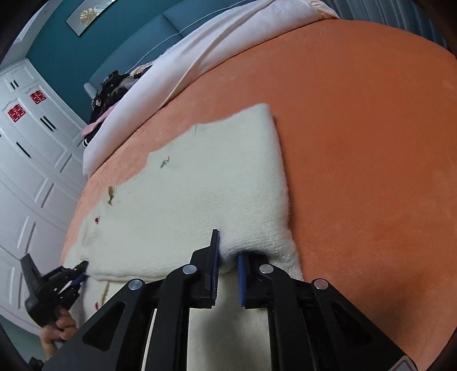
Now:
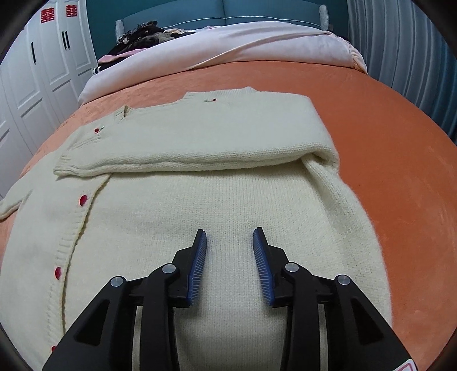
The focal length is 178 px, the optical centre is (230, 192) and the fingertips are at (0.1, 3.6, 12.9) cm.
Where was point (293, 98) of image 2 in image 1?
[240, 119]
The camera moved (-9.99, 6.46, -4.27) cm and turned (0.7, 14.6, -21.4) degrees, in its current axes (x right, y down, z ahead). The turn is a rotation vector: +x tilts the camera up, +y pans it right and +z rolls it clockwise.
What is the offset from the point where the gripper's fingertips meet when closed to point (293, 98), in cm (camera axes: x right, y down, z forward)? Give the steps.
In image 1: (240, 119)
Lens distortion: too large to triangulate
Depth by eye ~ 21.4 cm
Right of the camera ~ 9.0 cm
Down from the camera ~ -13.3 cm
From the fingertips = (right, down, depth) - fingertips = (9.0, -13.3, 21.4) - (0.1, 3.6, 12.9) = (8.9, -16.9, 8.5) cm
Between the fingers? no
